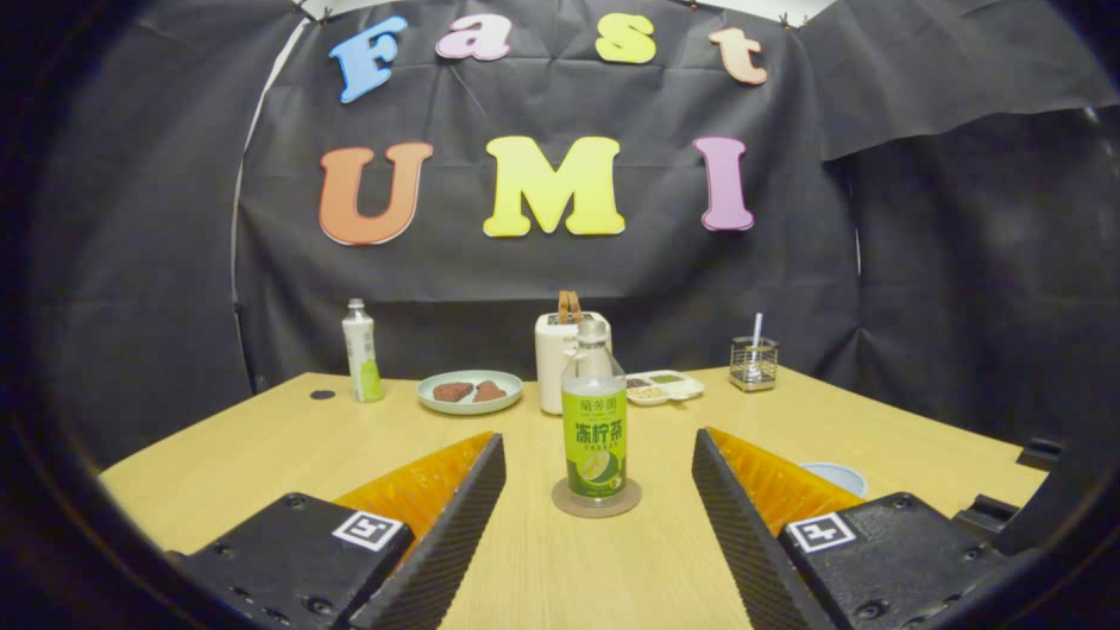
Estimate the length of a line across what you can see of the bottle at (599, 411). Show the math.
Real span ≈ 5.6 cm
Endpoints: (564, 413), (626, 411)
Apparent span = √((626 - 564)² + (413 - 411)²) = 62 px
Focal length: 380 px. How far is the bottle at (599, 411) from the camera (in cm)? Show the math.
Distance = focal length · real span / apparent span = 380 · 5.6 / 62 = 34.3 cm
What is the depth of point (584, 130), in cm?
87.5
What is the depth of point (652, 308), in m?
0.910
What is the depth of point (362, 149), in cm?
75.9
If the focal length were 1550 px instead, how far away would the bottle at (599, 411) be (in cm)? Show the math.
Distance = focal length · real span / apparent span = 1550 · 5.6 / 62 = 140.0 cm
